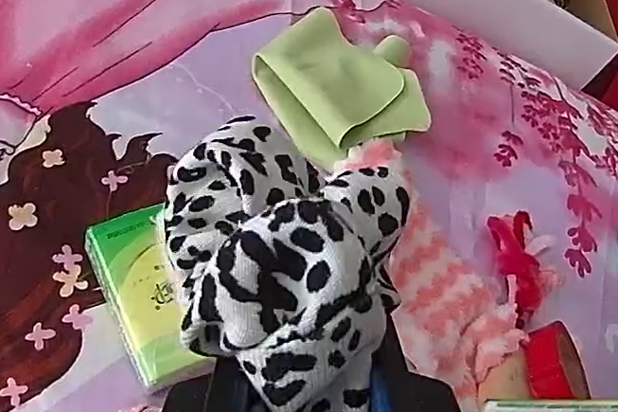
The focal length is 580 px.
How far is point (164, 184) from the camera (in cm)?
24.5
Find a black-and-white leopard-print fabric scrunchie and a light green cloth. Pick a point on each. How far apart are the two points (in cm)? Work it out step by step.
Black-and-white leopard-print fabric scrunchie: pixel (275, 252), depth ≈ 9.5 cm
Light green cloth: pixel (339, 94), depth ≈ 28.1 cm
Gap in the image plane ≈ 5.9 cm
Depth gap = 28.1 - 9.5 = 18.6 cm
Total distance = √(gap in the image plane² + depth gap²) = √(5.9² + 18.6²) = 19.5 cm
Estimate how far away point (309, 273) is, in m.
0.094
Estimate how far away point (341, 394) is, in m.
0.099
